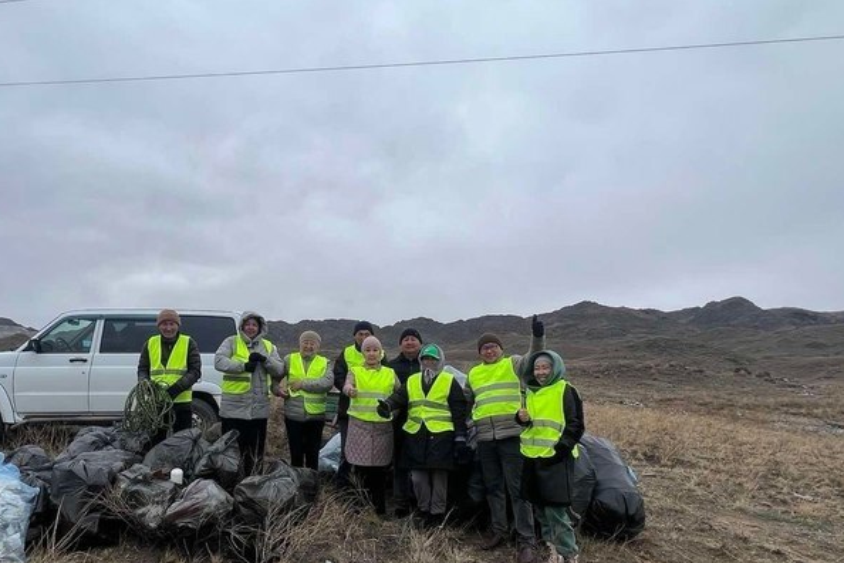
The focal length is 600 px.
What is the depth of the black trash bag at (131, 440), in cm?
535.2
